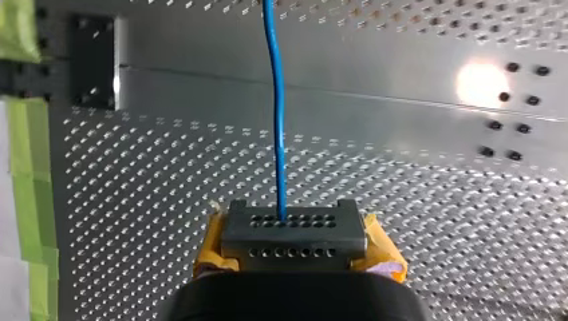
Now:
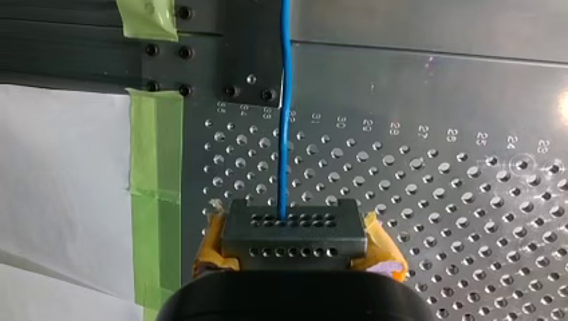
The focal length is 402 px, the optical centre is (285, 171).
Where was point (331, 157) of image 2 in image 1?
[156, 144]
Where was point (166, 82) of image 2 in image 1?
[33, 92]
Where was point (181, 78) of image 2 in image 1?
[44, 89]
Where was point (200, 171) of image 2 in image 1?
[62, 157]
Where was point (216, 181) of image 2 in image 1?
[75, 164]
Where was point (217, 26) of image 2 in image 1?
[67, 52]
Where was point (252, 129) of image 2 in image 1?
[98, 125]
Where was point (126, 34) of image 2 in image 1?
[0, 57]
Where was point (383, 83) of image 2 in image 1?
[184, 95]
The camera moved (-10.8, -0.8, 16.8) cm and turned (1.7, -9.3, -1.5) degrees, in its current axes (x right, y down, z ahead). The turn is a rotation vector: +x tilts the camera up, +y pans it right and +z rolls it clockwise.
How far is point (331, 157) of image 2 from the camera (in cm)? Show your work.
Match in image 1: (156, 144)
Lens distortion: small
Corrected for the turn = (156, 144) rotated by (-1.7, 9.3, 1.5) degrees = (226, 154)
Shift in x = 226 - 331 = -105 px
Pixels from centre = 226 - 285 = -59 px
Depth = (focal length * move right - pixels from centre * move ahead) / shift = (402 * (-10.8) - (-59) * 16.8) / (-105) = (-4341.6 - (-991.2)) / (-105) = -3350.4 / (-105) = 31.9 cm
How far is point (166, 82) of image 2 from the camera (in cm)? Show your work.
Match in image 1: (33, 92)
Lens distortion: small
Corrected for the turn = (33, 92) rotated by (-1.7, 9.3, 1.5) degrees = (119, 105)
Shift in x = 119 - 166 = -47 px
Pixels from centre = 119 - 285 = -166 px
Depth = (focal length * move right - pixels from centre * move ahead) / shift = (402 * (-10.8) - (-166) * 16.8) / (-47) = (-4341.6 - (-2788.8)) / (-47) = -1552.8 / (-47) = 33.0 cm
